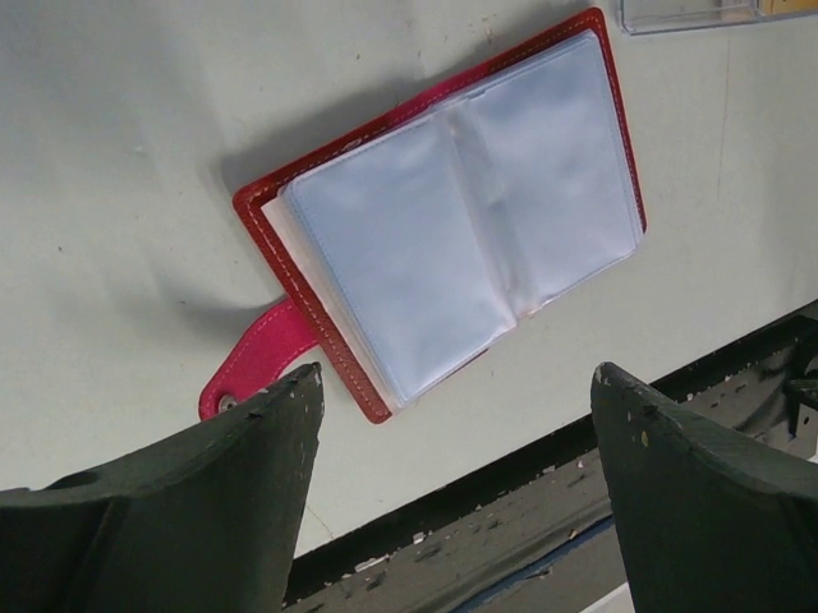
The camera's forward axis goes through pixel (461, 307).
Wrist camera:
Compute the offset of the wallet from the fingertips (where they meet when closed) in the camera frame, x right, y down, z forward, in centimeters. (-0.8, -4.9, 5.2)
